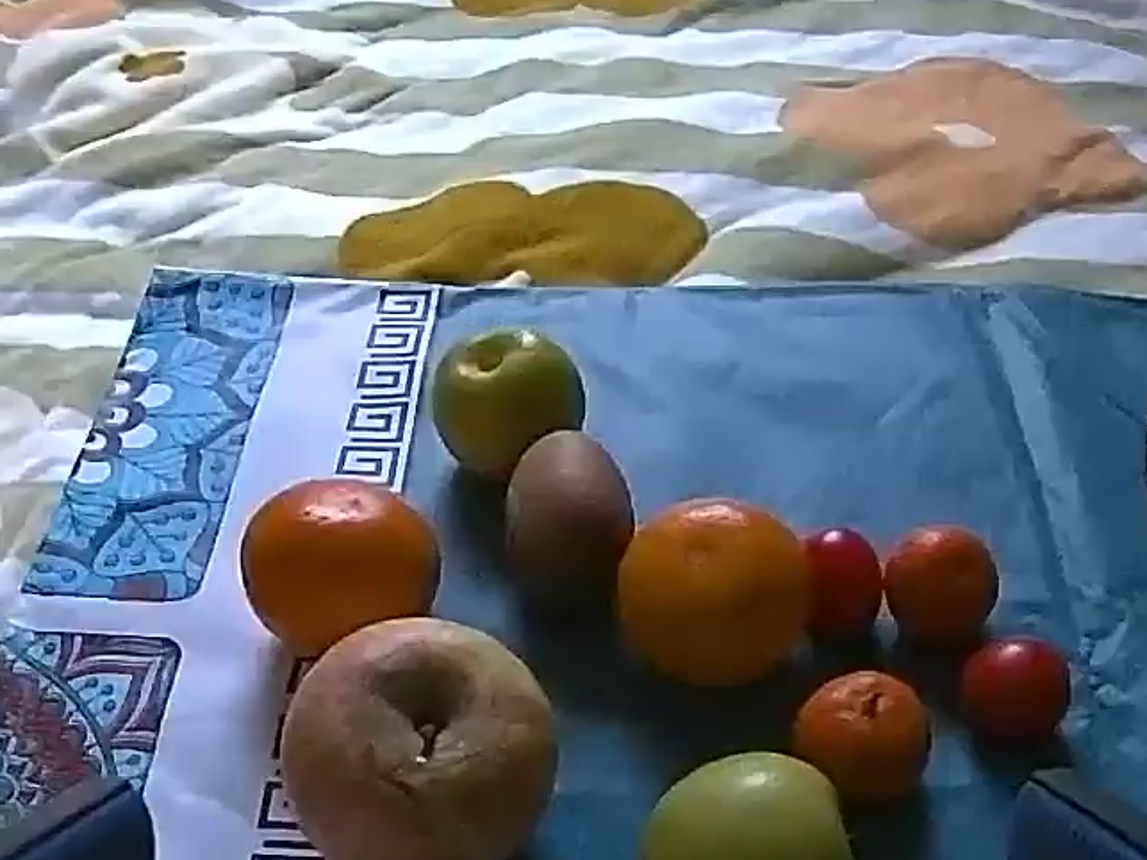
If fog creeps into the image from the top edge, which of the kiwi or the brownish apple at <420, 734> is swallowed first?

The kiwi

In pixel coordinates where y counts downward from the top row, which of the brownish apple at <420, 734> or the kiwi has the smaller y value?

The kiwi

